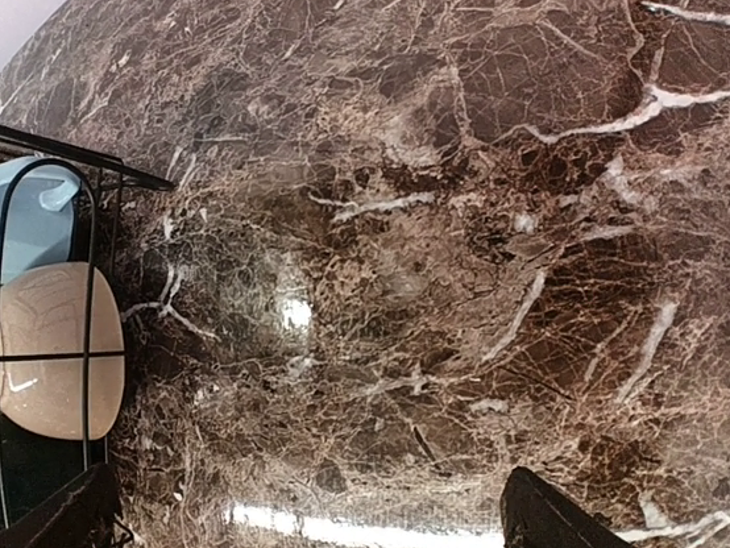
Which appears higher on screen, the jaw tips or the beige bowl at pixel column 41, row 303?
the beige bowl at pixel column 41, row 303
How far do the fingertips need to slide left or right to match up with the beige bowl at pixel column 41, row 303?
left by 145 mm
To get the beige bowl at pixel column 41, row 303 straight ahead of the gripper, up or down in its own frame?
down
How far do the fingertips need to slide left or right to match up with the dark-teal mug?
left by 173 mm
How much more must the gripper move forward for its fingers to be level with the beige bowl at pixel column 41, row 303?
123 mm
